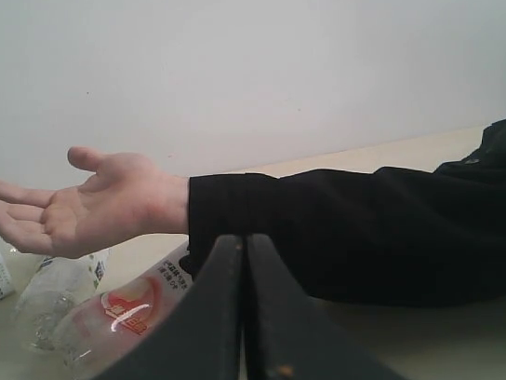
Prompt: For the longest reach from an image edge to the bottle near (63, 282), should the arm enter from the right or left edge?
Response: Right.

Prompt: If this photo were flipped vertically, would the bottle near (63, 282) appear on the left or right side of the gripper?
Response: Left.

